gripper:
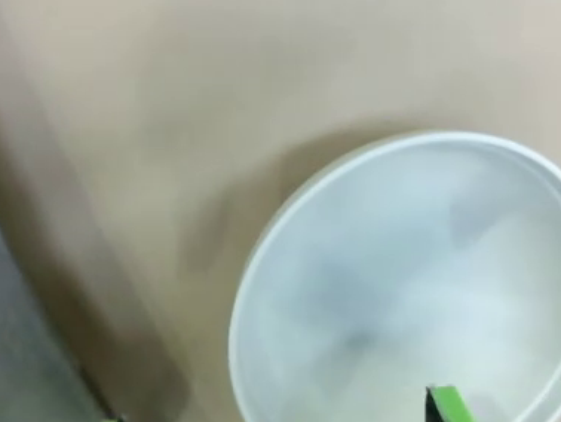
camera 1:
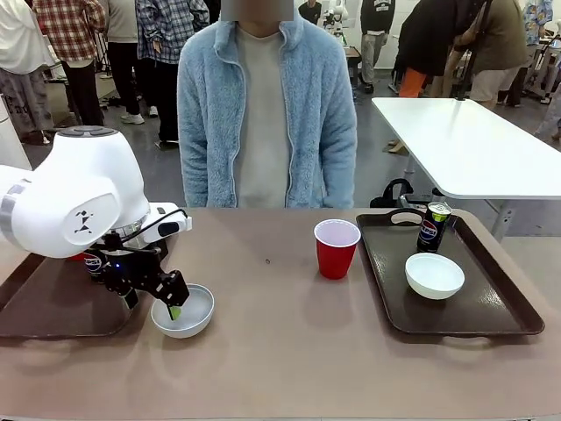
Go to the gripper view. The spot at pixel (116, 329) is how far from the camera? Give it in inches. 6.8
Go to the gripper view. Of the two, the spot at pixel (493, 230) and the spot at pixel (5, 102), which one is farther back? spot at pixel (493, 230)
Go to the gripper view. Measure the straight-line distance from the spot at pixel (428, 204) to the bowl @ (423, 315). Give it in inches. 1.6
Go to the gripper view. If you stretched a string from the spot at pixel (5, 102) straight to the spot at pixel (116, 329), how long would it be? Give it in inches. 3.3
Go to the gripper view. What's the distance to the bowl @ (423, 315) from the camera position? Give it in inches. 7.3
